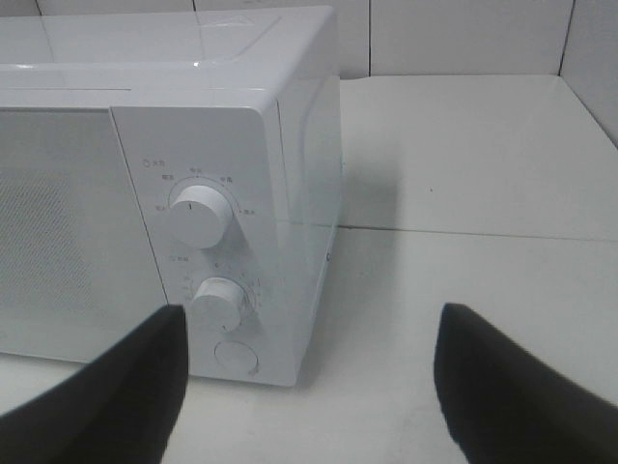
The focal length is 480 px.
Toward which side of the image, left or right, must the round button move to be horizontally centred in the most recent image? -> Right.
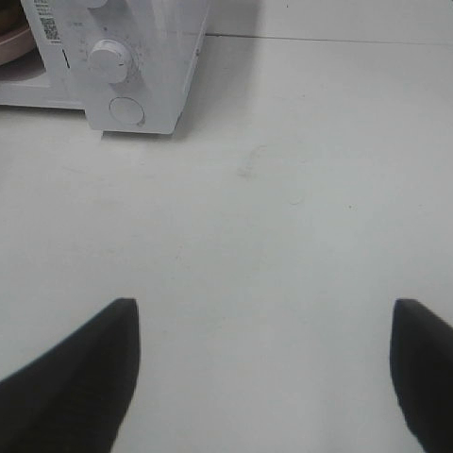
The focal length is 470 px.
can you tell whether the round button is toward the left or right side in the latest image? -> Left.
